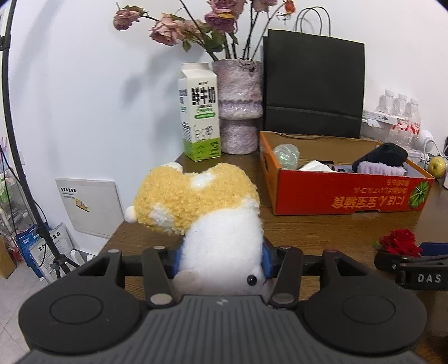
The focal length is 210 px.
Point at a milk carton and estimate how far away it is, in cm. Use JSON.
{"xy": [198, 86], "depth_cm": 42.1}
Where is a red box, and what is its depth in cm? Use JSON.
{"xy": [296, 192], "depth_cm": 26.9}
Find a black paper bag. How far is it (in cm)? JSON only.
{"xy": [313, 86], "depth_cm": 42.6}
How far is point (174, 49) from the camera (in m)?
0.523
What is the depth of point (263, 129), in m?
0.501
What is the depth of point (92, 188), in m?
0.800
